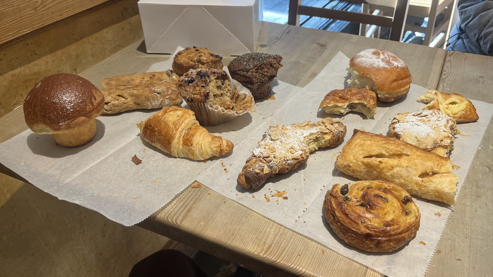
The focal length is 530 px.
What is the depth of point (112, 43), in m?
0.94
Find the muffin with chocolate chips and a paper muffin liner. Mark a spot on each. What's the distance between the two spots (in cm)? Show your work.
Muffin with chocolate chips: at (213, 96), depth ≈ 72.3 cm
Paper muffin liner: at (221, 112), depth ≈ 71.3 cm
Gap across the image ≈ 2.6 cm
Depth gap = 72.3 - 71.3 = 1.0 cm
Distance = sqrt(gap across the image^2 + depth gap^2) = sqrt(2.6^2 + 1.0^2) = 2.8 cm
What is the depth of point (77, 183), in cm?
64.3
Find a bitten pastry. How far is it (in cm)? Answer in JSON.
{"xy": [399, 166], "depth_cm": 61.5}
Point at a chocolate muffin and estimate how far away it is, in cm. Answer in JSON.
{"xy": [256, 72], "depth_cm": 75.5}
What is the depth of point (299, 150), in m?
0.64
